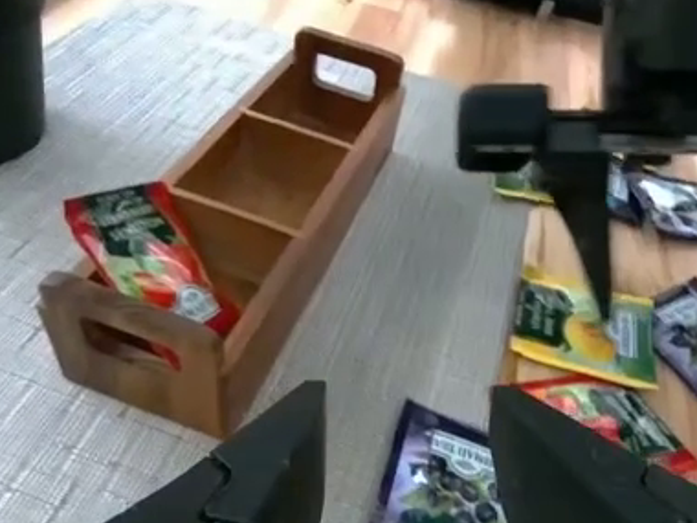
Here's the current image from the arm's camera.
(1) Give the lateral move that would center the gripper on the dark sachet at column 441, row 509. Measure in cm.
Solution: 2.0 to the right
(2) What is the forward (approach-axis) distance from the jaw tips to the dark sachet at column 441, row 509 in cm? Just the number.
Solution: 10.5
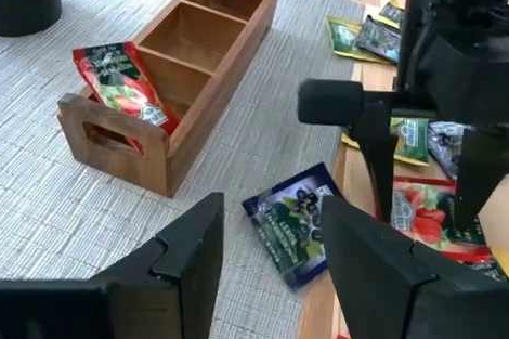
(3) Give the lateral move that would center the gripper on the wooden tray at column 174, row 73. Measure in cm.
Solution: 6.7 to the left
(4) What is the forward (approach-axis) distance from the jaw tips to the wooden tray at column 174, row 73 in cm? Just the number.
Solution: 17.7
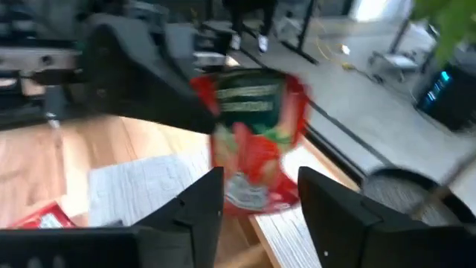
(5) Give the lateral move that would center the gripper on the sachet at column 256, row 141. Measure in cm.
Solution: 0.5 to the left
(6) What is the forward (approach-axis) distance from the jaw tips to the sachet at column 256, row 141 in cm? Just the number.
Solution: 0.6
